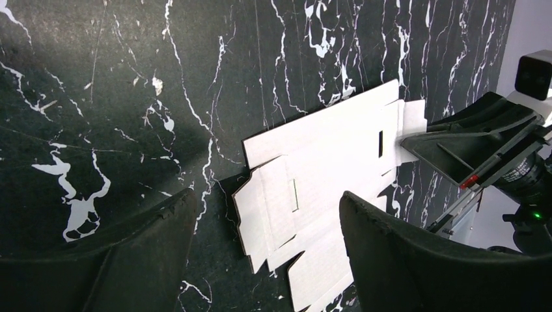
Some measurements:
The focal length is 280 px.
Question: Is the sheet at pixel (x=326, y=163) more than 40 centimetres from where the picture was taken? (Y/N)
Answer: N.

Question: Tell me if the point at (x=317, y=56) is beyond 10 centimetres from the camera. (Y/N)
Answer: Y.

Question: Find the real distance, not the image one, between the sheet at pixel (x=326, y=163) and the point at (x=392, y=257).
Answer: 17.4 centimetres.

